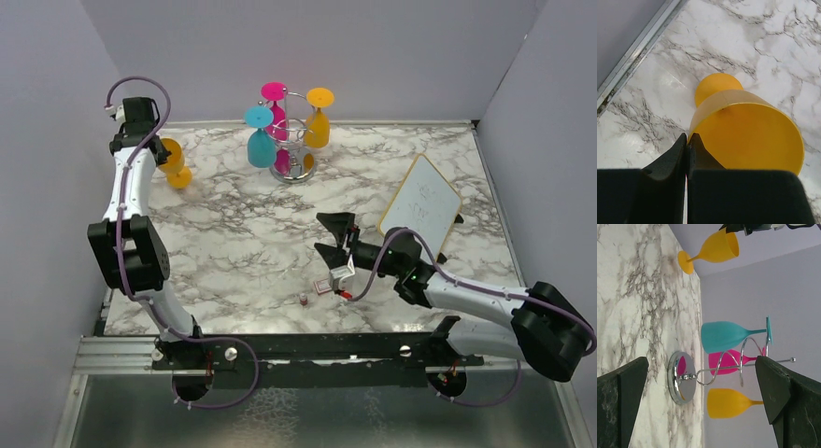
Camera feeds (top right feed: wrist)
Q1. which of pixel column 785, row 134 and pixel column 806, row 20 does the camera see from farther away
A1. pixel column 806, row 20

Q2. I'm trying to tell which is farther from the camera, pixel column 605, row 53 or pixel column 720, row 106.
A2. pixel column 605, row 53

Q3. Need depth of pixel column 682, row 11 from the camera. Say it as you would aloud.
A3. thirty centimetres

Q4. Please verify whether the lens is less than 40 centimetres from pixel column 712, row 68. Yes or no?
A4. yes

Q5. Need depth of pixel column 668, row 18 from the camera. Say it as you would aloud.
A5. thirty centimetres

